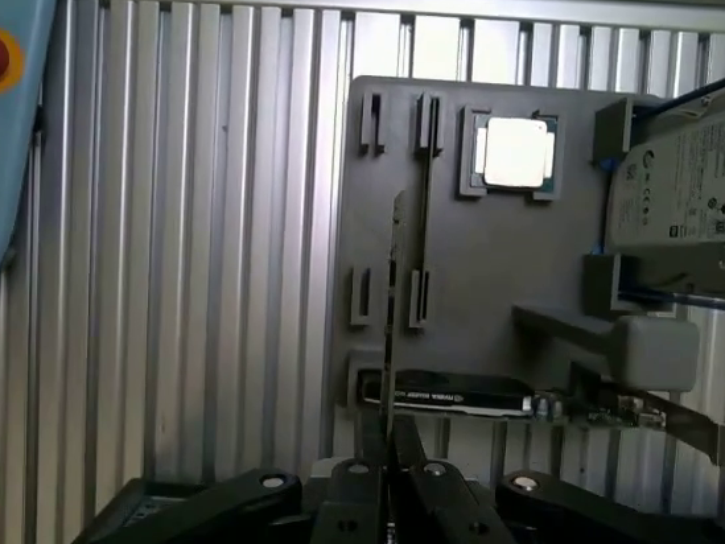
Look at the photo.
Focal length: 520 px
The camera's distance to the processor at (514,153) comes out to 12.9 inches.
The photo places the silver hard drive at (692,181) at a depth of 10.4 inches.
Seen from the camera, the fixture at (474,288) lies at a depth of 13.5 inches.
